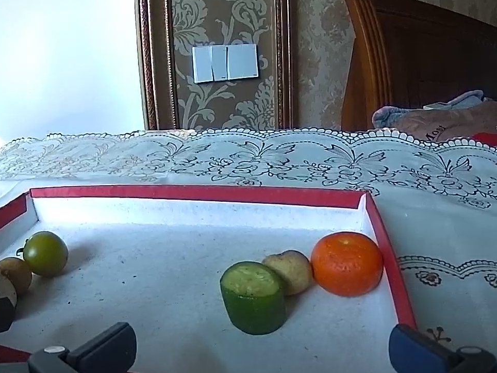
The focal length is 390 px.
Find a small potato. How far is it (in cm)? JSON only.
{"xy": [293, 271], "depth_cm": 21.6}
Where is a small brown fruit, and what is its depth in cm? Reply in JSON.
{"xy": [15, 273], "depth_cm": 21.9}
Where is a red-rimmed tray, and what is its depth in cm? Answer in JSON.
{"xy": [396, 289], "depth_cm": 19.3}
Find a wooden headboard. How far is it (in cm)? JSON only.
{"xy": [434, 62], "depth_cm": 118.8}
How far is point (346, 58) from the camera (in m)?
1.123
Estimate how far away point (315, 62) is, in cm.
106.6
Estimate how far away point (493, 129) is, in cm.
102.7
